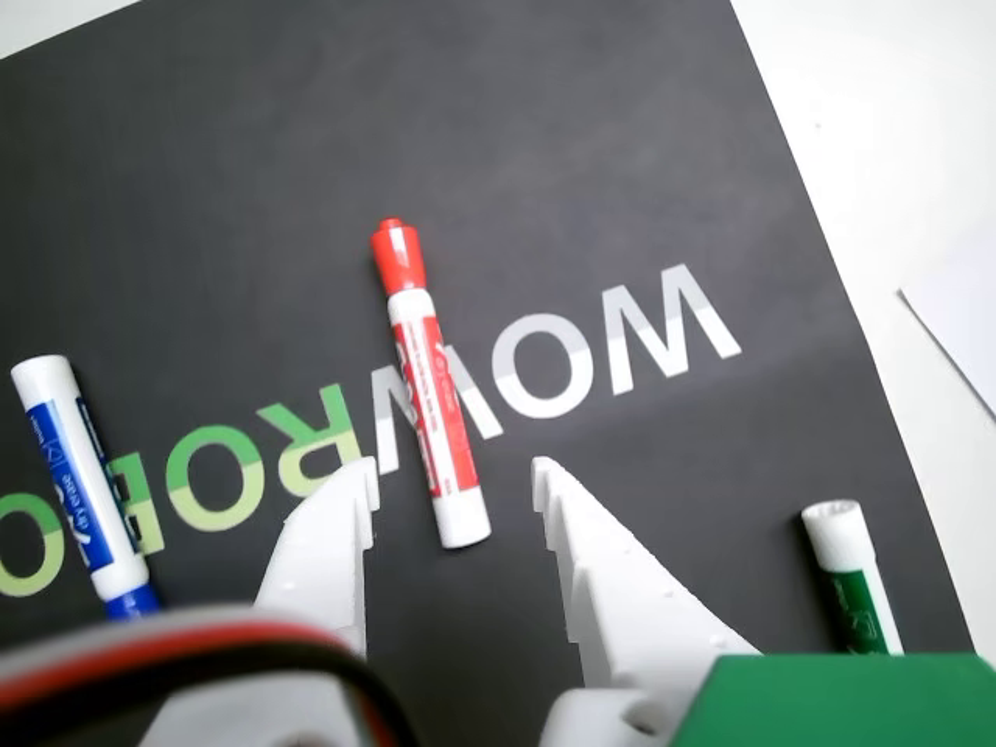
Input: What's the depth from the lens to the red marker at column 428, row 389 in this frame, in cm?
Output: It's roughly 16.3 cm from the lens.
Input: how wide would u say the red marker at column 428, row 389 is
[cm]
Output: The red marker at column 428, row 389: about 1.9 cm.
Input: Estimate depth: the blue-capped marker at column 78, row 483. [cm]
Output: Estimated at 16.3 cm.
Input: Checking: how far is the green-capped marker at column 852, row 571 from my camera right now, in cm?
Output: Around 15.1 cm.
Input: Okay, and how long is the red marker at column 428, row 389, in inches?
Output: Roughly 5.7 in at its longest.
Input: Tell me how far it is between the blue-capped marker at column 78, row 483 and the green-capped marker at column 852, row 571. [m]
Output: About 0.323 m.
